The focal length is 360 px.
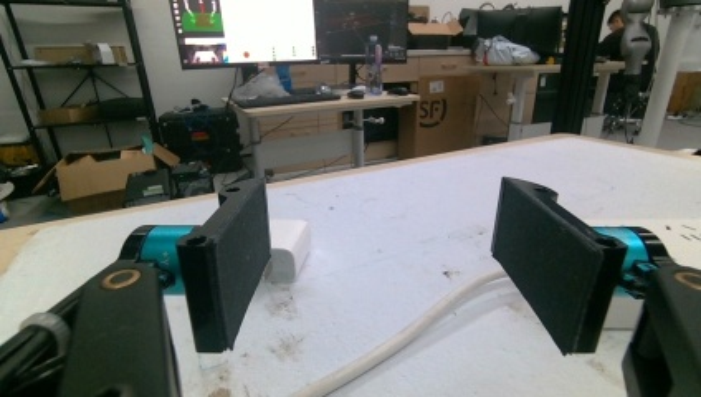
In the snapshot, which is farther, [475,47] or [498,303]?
[475,47]

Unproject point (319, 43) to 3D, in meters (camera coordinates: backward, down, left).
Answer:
(-1.731, -0.747, 0.148)

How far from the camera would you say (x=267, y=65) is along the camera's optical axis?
164.9 centimetres

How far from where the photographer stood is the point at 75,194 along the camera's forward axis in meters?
2.00

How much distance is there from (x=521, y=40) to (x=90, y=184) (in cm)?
277.2

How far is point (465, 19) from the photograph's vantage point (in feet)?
8.42

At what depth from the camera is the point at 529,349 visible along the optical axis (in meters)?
0.19

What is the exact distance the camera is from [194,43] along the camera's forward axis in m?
1.50

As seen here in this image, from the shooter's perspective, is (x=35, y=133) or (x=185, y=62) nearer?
(x=185, y=62)

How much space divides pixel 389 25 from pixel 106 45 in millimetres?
1910

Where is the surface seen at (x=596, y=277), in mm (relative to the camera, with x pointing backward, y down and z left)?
(-70, 15, -48)

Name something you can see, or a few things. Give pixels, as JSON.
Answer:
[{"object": "cord", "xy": [414, 330]}]

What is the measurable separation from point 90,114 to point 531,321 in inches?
121.81

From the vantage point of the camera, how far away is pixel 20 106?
2325 mm

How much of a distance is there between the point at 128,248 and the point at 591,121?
9.174 feet

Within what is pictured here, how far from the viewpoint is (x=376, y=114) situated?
8.865ft

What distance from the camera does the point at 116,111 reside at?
2573mm

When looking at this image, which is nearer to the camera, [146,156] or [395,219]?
[395,219]
